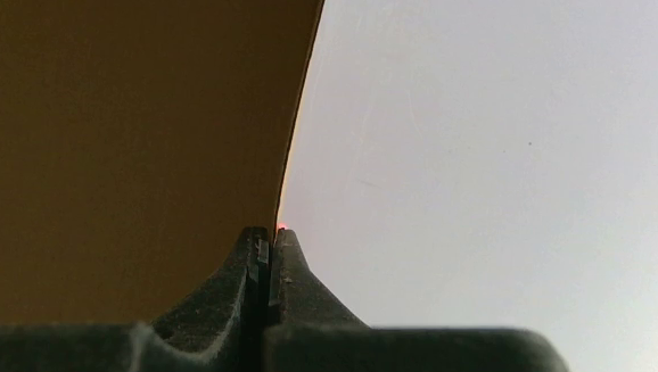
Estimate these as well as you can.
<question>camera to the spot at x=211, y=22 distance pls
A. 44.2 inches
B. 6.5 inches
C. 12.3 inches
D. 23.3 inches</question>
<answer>B</answer>
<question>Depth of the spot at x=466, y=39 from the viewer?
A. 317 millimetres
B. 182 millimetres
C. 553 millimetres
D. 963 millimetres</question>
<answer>C</answer>
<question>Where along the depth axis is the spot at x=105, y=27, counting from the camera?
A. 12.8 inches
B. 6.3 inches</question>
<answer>B</answer>
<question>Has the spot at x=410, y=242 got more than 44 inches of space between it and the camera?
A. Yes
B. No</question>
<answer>B</answer>
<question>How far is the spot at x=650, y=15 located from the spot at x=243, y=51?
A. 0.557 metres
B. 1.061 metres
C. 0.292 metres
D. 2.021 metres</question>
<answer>A</answer>
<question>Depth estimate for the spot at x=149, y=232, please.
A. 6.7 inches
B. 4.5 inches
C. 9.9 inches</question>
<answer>A</answer>
